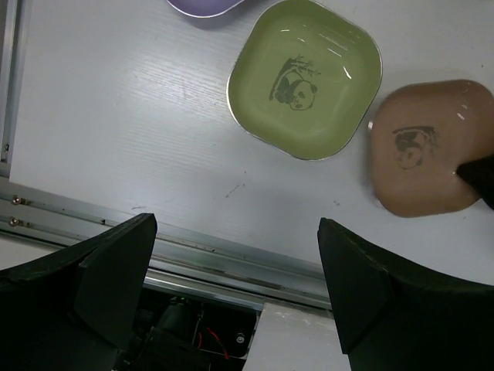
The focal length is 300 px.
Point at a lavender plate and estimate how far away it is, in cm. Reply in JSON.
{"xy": [201, 11], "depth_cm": 31.9}
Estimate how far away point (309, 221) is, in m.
0.38
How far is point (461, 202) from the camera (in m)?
0.35
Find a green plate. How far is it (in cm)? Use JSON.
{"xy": [304, 81], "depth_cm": 33.9}
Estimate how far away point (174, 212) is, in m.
0.37
